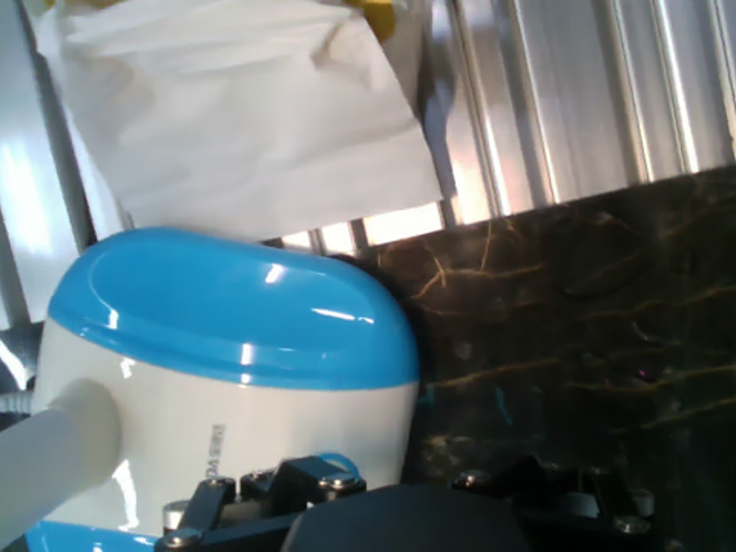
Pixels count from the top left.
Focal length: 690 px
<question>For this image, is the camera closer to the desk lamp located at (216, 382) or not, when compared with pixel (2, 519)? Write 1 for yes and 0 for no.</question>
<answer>0</answer>
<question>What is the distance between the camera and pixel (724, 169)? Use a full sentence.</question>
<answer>Pixel (724, 169) has a depth from the camera of 27.5 cm.</answer>
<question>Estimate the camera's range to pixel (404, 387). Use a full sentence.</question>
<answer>Along the camera's viewing axis, pixel (404, 387) is 28.1 cm out.</answer>
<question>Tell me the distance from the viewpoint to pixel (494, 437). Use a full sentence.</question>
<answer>Pixel (494, 437) appears at a camera distance of 30.0 cm.</answer>
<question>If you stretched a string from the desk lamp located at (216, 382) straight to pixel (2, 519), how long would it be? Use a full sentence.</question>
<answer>The 3D distance between the desk lamp located at (216, 382) and pixel (2, 519) comes to 8.2 cm.</answer>
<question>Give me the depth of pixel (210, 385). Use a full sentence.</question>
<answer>From the lens, pixel (210, 385) is about 27.8 cm away.</answer>
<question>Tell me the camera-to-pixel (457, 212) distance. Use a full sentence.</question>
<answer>Pixel (457, 212) sits 29.3 cm from the camera.</answer>
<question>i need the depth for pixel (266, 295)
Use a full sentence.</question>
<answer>Pixel (266, 295) appears at a camera distance of 28.1 cm.</answer>
